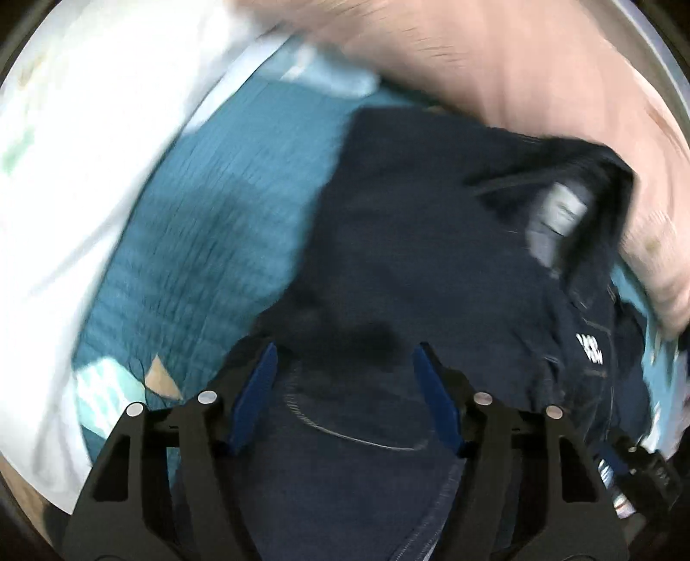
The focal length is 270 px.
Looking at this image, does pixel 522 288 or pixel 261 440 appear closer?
pixel 261 440

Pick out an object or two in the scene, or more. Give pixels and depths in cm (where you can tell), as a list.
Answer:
- teal quilt (207, 225): 16.2 cm
- large pink pillow (517, 64)
- dark denim jacket (410, 237): 17.6 cm

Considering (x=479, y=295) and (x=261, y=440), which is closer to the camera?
(x=261, y=440)

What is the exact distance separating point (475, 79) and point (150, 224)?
252 millimetres

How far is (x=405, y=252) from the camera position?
17.4cm

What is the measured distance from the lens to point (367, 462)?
14.2cm

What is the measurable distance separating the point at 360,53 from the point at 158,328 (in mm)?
244

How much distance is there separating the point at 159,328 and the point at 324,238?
129 mm

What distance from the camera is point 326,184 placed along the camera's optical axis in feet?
0.603

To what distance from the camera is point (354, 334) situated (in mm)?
160

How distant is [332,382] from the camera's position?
0.503 ft

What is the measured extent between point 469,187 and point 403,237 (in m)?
0.075

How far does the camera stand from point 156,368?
0.138 m

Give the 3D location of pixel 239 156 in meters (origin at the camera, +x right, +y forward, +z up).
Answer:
(-0.081, 0.177, 0.095)

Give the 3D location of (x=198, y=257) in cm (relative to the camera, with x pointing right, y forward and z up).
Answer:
(-9.8, 15.6, 1.4)

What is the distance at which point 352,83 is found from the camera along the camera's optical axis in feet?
0.615

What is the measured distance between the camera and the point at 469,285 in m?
0.178
